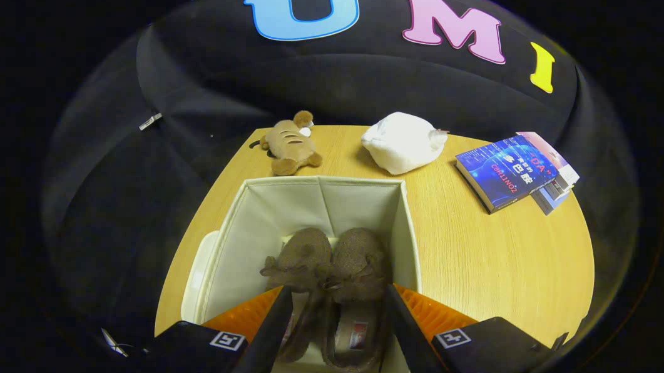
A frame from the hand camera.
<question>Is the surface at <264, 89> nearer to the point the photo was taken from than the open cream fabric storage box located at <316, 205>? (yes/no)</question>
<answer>no</answer>
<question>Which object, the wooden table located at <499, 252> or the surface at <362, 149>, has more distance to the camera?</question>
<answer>the surface at <362, 149></answer>
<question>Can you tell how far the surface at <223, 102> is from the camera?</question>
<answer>about 65.6 centimeters</answer>
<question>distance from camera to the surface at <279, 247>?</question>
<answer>about 30.1 centimeters</answer>
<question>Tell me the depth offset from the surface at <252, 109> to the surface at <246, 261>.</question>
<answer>about -47.6 centimeters</answer>
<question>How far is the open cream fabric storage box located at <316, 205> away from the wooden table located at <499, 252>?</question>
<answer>about 35.7 centimeters</answer>
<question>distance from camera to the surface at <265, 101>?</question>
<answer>about 65.4 centimeters</answer>
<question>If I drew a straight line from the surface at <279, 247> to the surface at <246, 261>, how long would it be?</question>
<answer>about 9.0 centimeters</answer>
